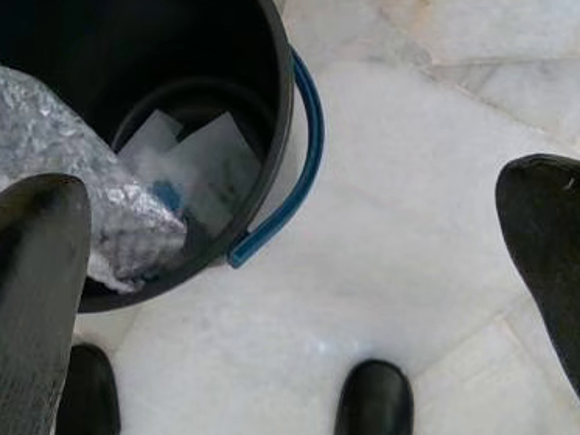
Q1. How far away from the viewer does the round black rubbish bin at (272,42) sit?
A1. I'd say 412 mm.

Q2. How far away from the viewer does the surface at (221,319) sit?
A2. I'd say 676 mm.

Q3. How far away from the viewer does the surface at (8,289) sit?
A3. I'd say 66 mm.

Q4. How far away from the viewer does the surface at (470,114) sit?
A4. I'd say 658 mm.

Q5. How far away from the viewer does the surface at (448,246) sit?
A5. I'd say 651 mm.

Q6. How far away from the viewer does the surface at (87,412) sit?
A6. I'd say 645 mm.

